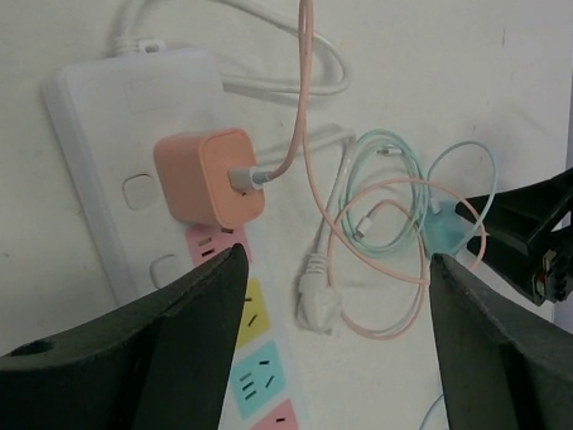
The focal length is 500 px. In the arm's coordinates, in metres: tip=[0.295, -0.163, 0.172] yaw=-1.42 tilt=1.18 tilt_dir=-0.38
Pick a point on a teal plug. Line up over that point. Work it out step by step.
Teal plug: at (443, 227)
Spot straight below the gripper: (138, 245)
Gap right in the picture ≈ 0.285 m
Gap up in the picture ≈ 0.008 m
Picture right, in the arm's axes = (cos(yaw), sin(yaw)) = (cos(-1.42), sin(-1.42)) = (0.150, -0.989)
Picture up, in the arm's axes = (-sin(yaw), cos(yaw)) = (0.989, 0.150)
Move = gap right * picture right + gap up * picture up = 0.285 * (0.150, -0.989) + 0.008 * (0.989, 0.150) = (0.051, -0.281) m
New position = tip + move = (0.295, -0.163) + (0.051, -0.281) = (0.346, -0.444) m
Length of the move = sqrt(0.051^2 + (-0.281)^2) = 0.286 m
Lined up before the move (within 0.02 m)? 0.286 >= 0.02, so no
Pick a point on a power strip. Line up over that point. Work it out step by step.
Power strip: at (112, 105)
Spot straight below the gripper: (138, 245)
Gap right in the picture ≈ -0.016 m
Gap up in the picture ≈ 0.063 m
Picture right, in the arm's axes = (cos(yaw), sin(yaw)) = (cos(-1.42), sin(-1.42)) = (0.150, -0.989)
Picture up, in the arm's axes = (-sin(yaw), cos(yaw)) = (0.989, 0.150)
Move = gap right * picture right + gap up * picture up = -0.016 * (0.150, -0.989) + 0.063 * (0.989, 0.150) = (0.060, 0.025) m
New position = tip + move = (0.295, -0.163) + (0.060, 0.025) = (0.355, -0.138) m
Length of the move = sqrt(0.060^2 + 0.025^2) = 0.065 m
Lined up before the move (within 0.02 m)? 0.065 >= 0.02, so no
